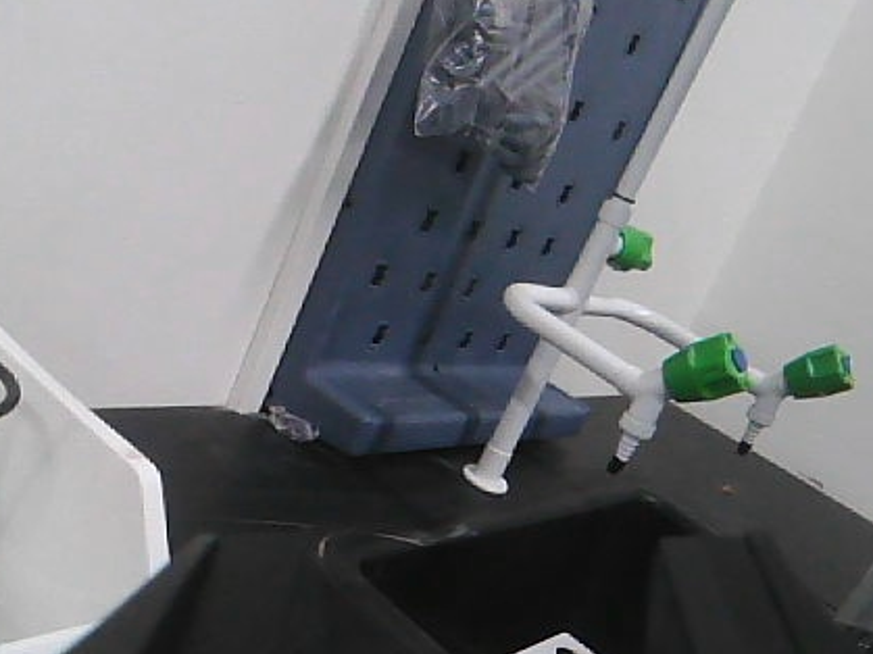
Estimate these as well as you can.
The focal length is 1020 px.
Q: Hey, how wide's the green-capped tap at [707, 371]? (Unit: cm)
A: 5.4 cm
Q: What's the camera depth reading for the green-capped tap at [707, 371]? (Unit: cm)
A: 67.3 cm
